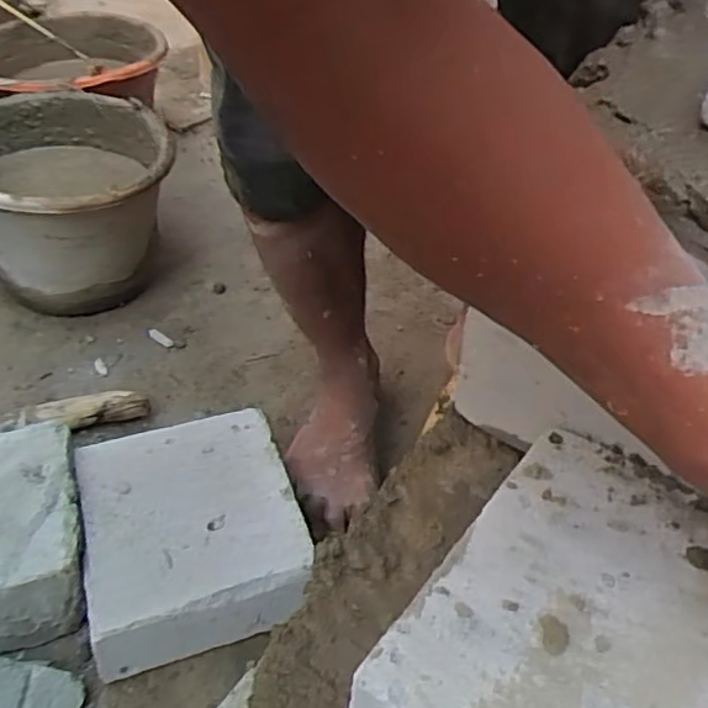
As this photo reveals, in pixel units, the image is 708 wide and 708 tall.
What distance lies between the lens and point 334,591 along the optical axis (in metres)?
0.436

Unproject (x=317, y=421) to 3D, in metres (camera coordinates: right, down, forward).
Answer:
(-0.039, 0.072, 0.782)

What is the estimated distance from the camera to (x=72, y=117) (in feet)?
3.340

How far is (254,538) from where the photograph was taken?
0.633 metres

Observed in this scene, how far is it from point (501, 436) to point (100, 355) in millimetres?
602

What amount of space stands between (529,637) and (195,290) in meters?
0.774

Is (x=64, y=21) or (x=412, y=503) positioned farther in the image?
(x=64, y=21)

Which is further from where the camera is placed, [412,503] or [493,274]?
[412,503]

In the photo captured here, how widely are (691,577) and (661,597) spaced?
0.022 m

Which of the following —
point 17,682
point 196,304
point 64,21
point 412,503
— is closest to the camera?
point 412,503

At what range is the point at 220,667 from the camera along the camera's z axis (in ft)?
2.082

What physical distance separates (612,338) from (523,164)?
0.069 metres

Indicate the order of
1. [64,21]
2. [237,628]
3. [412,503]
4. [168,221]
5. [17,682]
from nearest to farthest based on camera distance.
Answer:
[412,503], [17,682], [237,628], [168,221], [64,21]

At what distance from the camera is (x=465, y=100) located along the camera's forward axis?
0.797 feet

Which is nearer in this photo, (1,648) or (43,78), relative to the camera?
(1,648)

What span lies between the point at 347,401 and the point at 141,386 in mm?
262

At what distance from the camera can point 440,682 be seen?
12.52 inches

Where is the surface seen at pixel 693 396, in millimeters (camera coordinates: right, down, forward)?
(121, 15, 259)

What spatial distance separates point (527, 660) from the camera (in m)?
0.328

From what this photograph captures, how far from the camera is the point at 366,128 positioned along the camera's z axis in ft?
0.786

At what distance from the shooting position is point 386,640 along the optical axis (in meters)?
0.331

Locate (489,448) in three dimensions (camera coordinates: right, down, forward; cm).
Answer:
(9.1, 6.4, 49.0)

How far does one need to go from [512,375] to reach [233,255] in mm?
705
